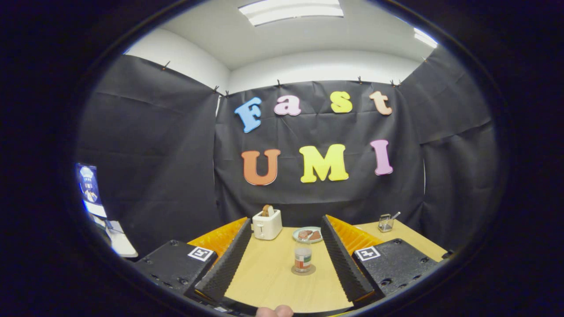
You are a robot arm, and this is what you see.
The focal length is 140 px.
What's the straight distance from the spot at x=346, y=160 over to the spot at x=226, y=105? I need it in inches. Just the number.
52.0

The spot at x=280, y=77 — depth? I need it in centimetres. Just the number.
141.0

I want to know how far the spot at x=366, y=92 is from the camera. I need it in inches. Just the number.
44.0

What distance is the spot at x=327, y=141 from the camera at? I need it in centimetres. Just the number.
109.6

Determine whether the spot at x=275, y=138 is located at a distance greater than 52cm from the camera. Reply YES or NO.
YES.

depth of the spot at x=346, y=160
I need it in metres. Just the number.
1.027

